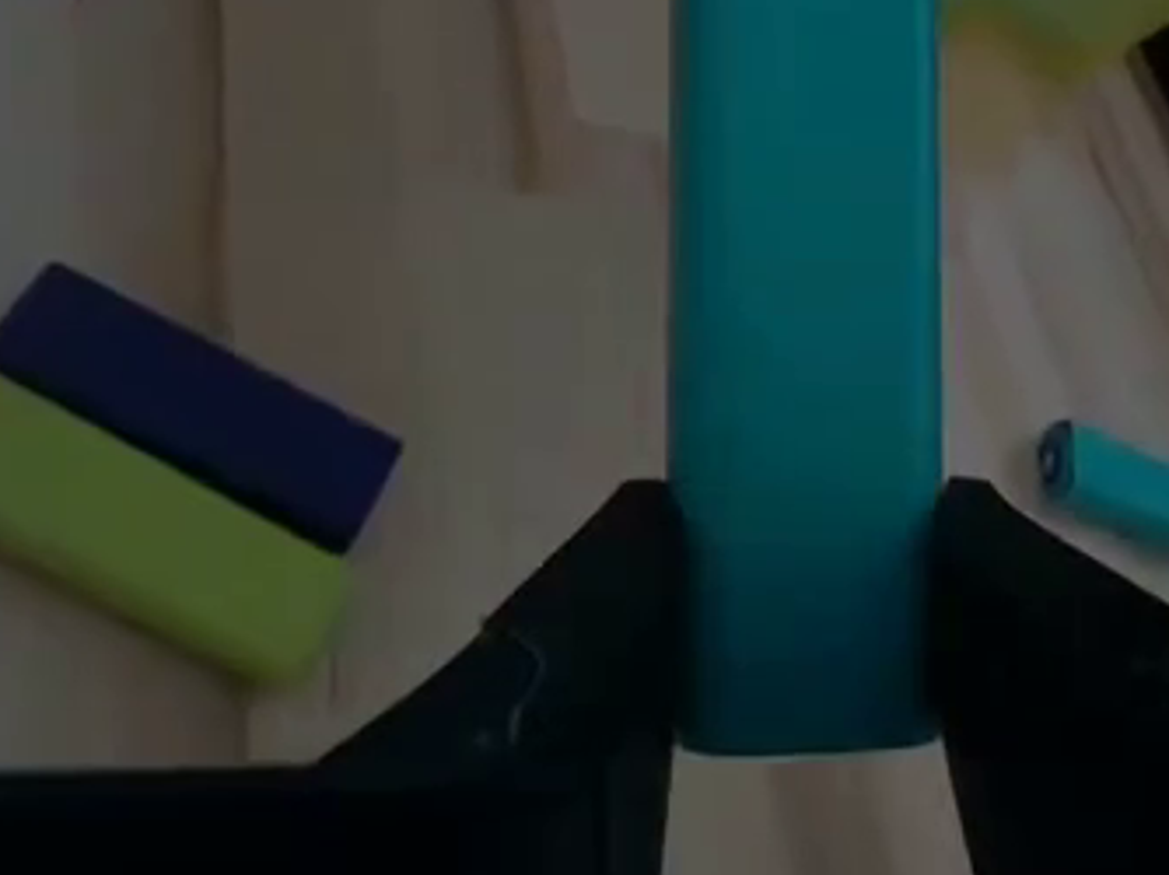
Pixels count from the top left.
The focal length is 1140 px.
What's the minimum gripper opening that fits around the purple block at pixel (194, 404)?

2.4 centimeters

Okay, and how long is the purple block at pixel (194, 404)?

7.4 centimeters

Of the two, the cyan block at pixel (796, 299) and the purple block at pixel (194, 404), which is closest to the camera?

The cyan block

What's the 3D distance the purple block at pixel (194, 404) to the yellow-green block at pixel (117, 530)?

2.7 centimeters

